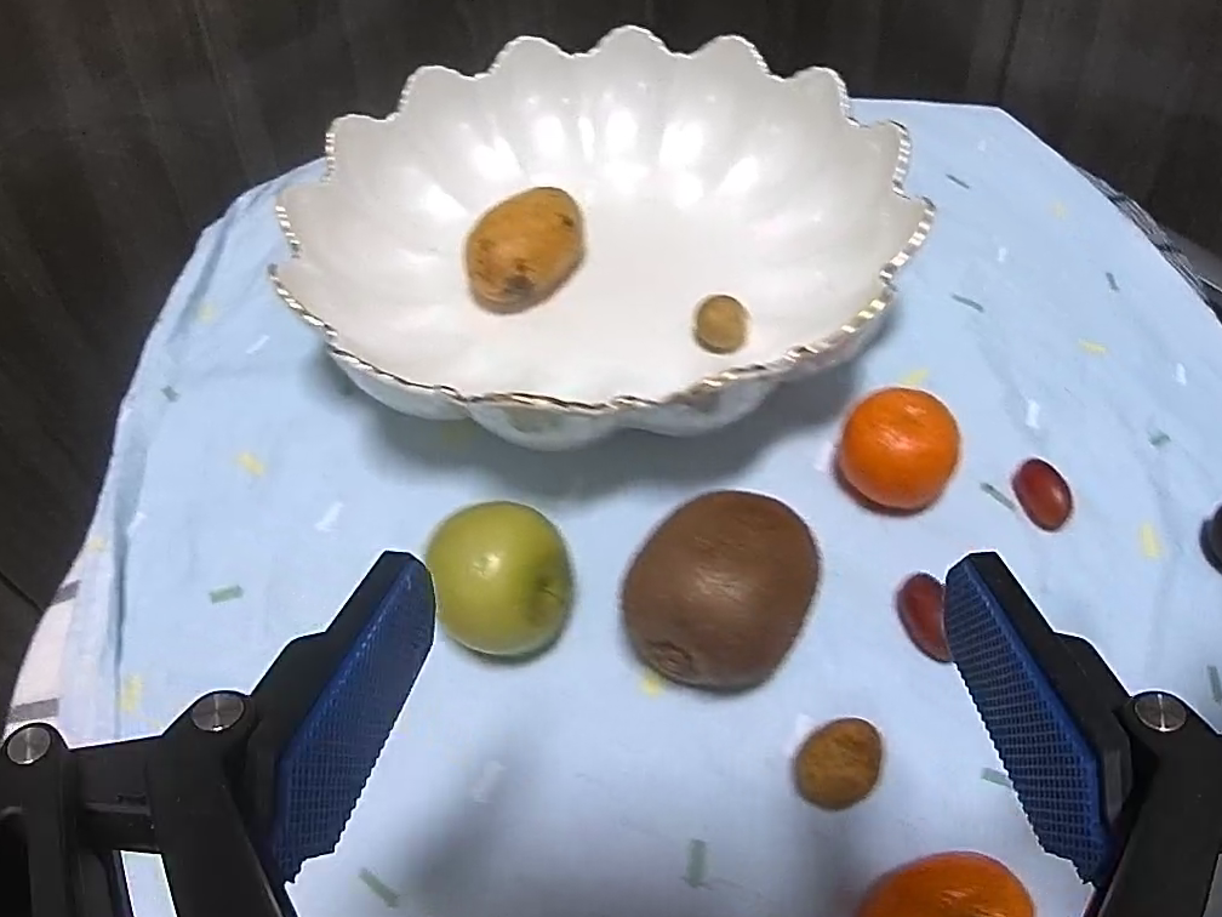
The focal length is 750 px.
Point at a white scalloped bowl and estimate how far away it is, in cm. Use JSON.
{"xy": [820, 167], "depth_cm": 36.1}
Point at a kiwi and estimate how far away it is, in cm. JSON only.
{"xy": [719, 588], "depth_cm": 19.7}
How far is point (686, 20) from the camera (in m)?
0.694
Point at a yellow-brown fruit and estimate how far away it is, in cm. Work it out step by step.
Position in the image: (525, 249)
Opposite edges: (465, 274), (584, 227)
Apparent size = √((584 - 465)² + (274 - 227)²) = 128 px
Actual size ≈ 5.7 cm
Distance = focal length · actual size / apparent size = 750 · 5.7 / 128 = 33.4 cm
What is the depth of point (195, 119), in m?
0.430
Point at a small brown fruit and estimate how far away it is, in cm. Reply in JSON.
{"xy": [838, 762], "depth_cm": 18.1}
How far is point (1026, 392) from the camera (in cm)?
30.3
